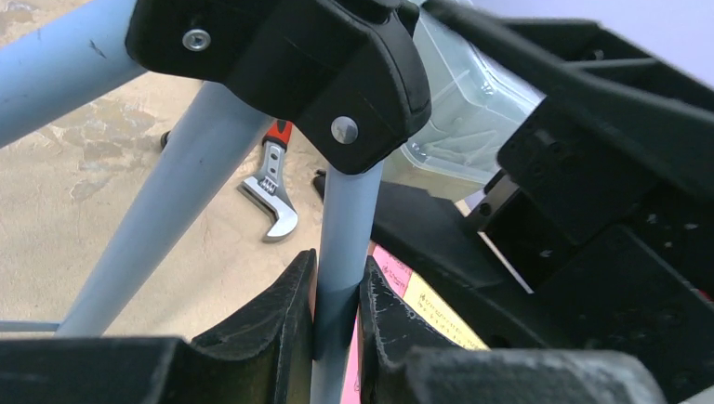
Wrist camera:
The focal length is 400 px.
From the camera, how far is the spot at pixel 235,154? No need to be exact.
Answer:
4 in
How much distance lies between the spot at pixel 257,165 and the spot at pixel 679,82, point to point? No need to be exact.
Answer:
15 in
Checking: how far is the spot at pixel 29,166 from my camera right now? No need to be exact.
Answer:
11 in
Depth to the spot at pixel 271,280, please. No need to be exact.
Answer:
14 in
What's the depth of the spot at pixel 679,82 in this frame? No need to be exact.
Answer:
5 in
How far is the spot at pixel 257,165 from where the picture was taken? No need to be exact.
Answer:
17 in
